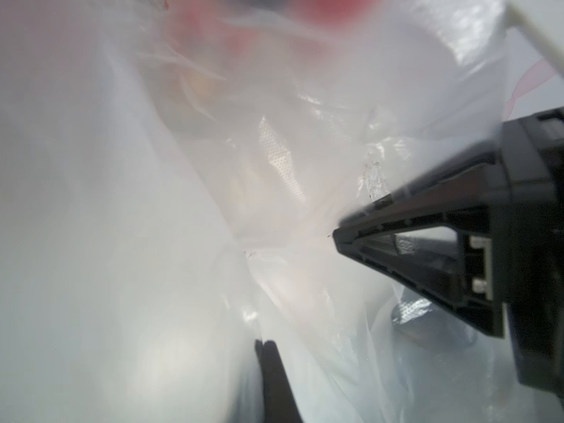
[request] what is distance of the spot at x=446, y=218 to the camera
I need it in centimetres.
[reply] Approximately 11.8cm.
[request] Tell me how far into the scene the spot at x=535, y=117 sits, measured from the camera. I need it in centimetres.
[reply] 12.9cm.
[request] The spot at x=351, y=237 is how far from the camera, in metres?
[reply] The spot at x=351, y=237 sits about 0.159m away.
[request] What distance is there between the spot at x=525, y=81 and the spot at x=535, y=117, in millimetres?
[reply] My estimate is 512mm.
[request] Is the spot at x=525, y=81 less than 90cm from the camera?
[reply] Yes.
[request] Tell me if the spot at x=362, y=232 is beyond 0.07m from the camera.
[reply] Yes.
